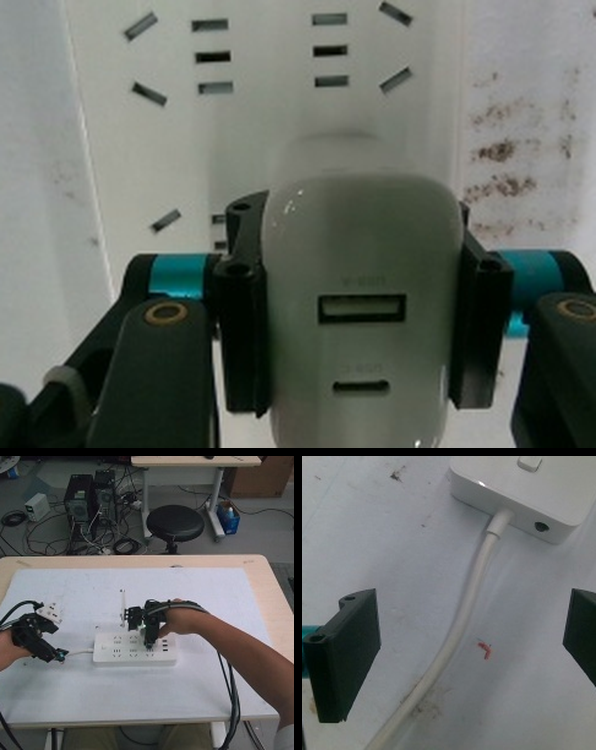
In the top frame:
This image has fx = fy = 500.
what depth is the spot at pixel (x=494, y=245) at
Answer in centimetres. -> 15.3 centimetres
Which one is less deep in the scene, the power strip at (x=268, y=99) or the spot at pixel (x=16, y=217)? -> the power strip at (x=268, y=99)
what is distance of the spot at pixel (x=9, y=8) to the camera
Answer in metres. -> 0.125 metres
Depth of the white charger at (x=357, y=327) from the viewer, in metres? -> 0.085 metres
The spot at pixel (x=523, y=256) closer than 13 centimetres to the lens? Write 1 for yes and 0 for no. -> 1
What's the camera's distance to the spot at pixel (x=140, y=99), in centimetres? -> 10.7 centimetres
